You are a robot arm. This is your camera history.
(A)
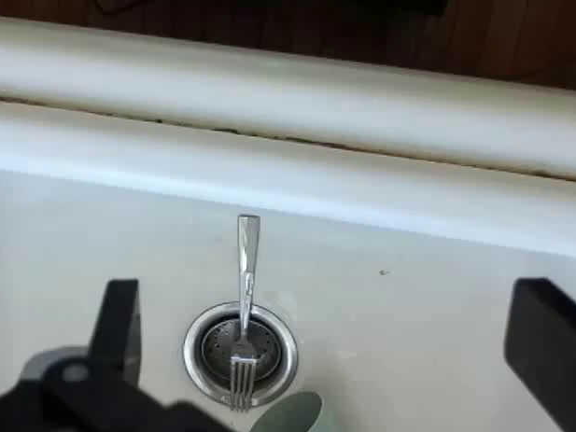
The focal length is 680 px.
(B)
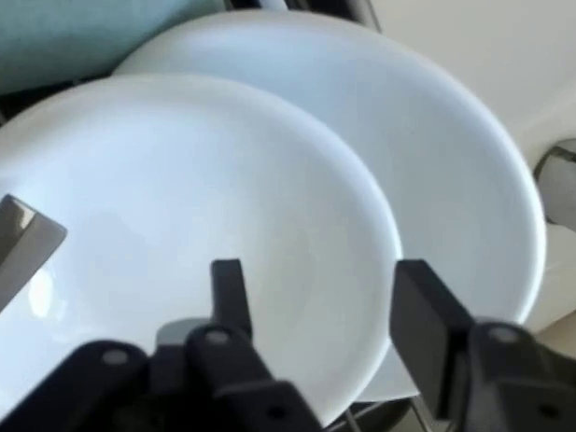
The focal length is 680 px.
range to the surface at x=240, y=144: 7.0 inches
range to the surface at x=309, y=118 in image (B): 6.7 inches
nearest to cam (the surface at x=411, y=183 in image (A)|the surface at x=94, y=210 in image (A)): the surface at x=411, y=183 in image (A)
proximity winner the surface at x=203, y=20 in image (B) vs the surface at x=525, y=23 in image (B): the surface at x=203, y=20 in image (B)
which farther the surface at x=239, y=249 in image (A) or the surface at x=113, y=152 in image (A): the surface at x=239, y=249 in image (A)
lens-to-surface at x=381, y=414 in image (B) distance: 13.5 inches
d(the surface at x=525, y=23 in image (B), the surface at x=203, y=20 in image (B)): 9.3 inches
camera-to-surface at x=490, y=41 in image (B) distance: 13.7 inches
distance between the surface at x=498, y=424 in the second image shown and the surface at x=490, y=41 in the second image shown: 11.0 inches
